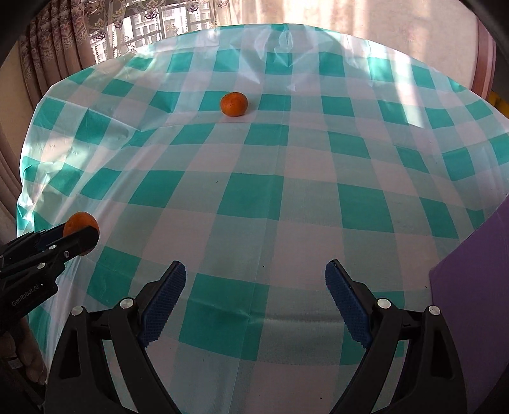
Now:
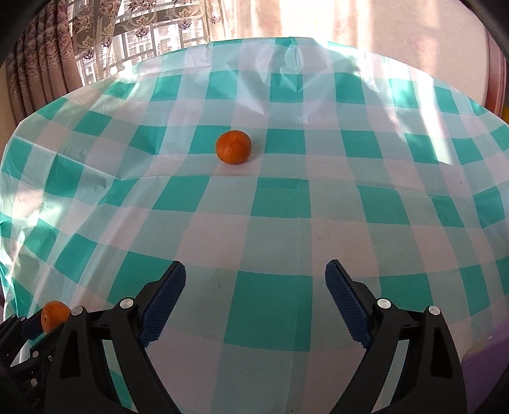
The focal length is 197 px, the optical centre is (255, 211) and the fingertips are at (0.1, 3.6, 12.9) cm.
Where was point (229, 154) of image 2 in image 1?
[230, 108]
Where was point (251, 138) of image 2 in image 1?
[247, 97]
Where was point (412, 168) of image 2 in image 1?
[381, 125]
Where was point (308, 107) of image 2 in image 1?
[296, 78]
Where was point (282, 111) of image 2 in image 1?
[275, 81]
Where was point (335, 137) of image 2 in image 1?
[317, 101]
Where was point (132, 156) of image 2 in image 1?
[151, 113]
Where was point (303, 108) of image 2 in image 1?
[292, 78]
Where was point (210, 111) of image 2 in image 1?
[217, 80]
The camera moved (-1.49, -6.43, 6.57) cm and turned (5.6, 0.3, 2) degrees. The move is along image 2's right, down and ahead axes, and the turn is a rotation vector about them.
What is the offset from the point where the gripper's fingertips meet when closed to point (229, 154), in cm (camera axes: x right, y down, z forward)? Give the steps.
In image 1: (230, 108)
Lens distortion: too large to triangulate
Estimated depth ~ 22.3 cm
Right of the camera ~ -3.1 cm
Down from the camera ~ -6.6 cm
Offset = (right, down, depth) - fingertips = (-3.1, -6.6, 22.3) - (0.1, 3.6, 12.9) = (-3.2, -10.2, 9.4) cm
If I closed now, would that point be between the fingertips? no
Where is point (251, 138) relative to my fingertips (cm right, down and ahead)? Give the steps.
In image 1: (247, 97)
Lens distortion: too large to triangulate
Estimated depth ~ 27.2 cm
Right of the camera ~ -0.7 cm
Down from the camera ~ -10.6 cm
Offset = (right, down, depth) - fingertips = (-0.7, -10.6, 27.2) - (0.1, 3.6, 12.9) = (-0.8, -14.2, 14.3) cm
If I closed now, would that point be between the fingertips? no
